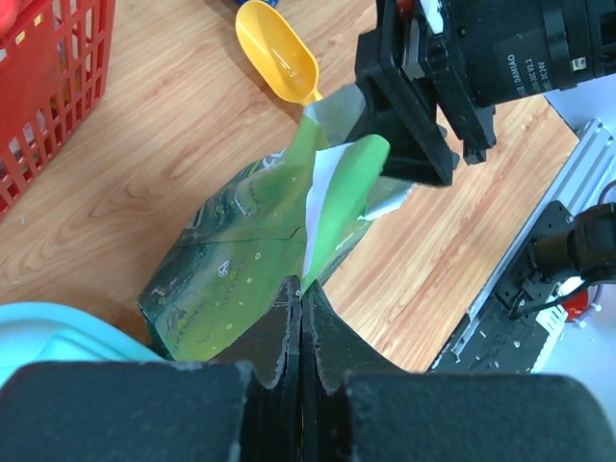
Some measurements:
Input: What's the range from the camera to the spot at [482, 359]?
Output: Looks like 20.3 inches.
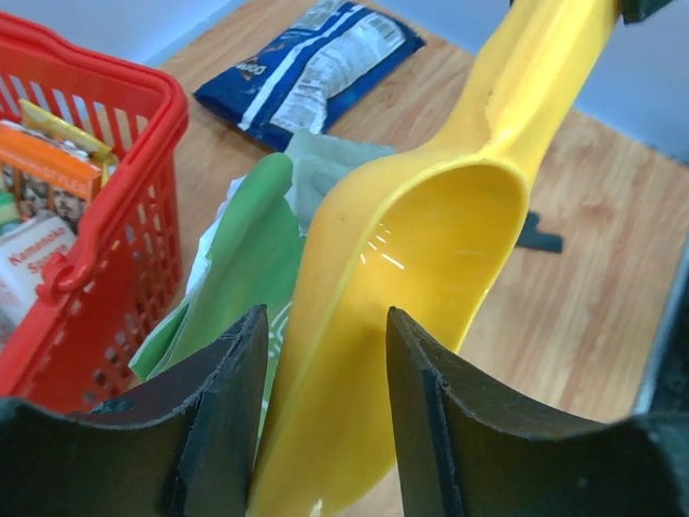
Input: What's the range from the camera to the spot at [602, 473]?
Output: Looks like 1.5 inches.
